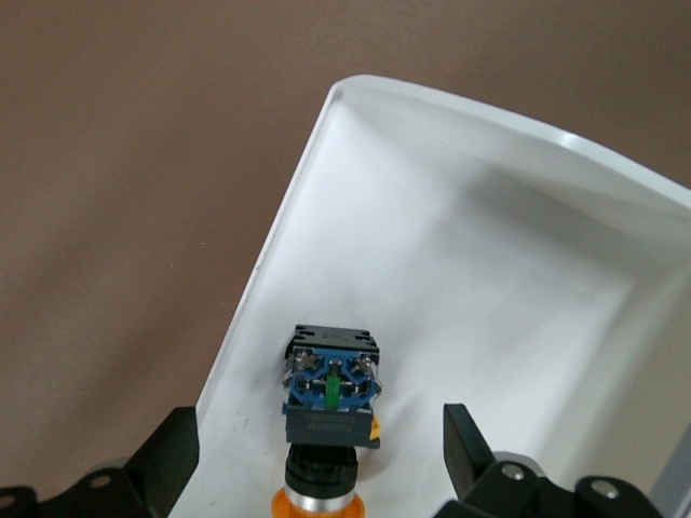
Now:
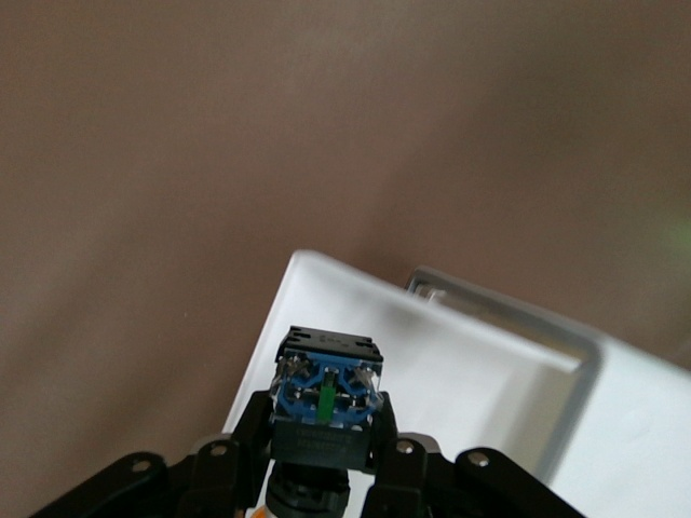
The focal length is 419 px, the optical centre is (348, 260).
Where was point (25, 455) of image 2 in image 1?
[24, 393]
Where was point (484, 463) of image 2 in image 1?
on the gripper
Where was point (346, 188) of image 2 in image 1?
hidden
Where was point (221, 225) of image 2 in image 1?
[247, 139]
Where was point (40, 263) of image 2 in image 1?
[43, 175]
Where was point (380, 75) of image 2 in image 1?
out of view
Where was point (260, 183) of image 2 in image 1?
[294, 91]
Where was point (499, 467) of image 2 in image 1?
on the gripper
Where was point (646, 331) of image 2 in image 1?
out of view
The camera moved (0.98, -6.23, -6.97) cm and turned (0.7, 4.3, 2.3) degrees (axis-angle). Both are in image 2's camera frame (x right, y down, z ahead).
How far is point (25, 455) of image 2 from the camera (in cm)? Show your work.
In image 1: (24, 393)
Lens distortion: small
Corrected for the turn = (24, 393) rotated by (-0.7, -4.3, -2.3) degrees = (-25, 422)
Disparity in x = -25 − 25 = -50 px
Pixels from centre = -25 − 348 = -373 px
Depth = (focal length × move right − pixels from centre × move ahead) / disparity = (419 × 0.98 − (-373) × (-6.97)) / (-50) = (410.62 − 2599.81) / (-50) = -2189.19 / (-50) = 43.8 cm
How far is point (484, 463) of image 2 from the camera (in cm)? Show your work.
In image 1: it moves with the camera, so can't triangulate
Estimated depth ≈ 10.5 cm
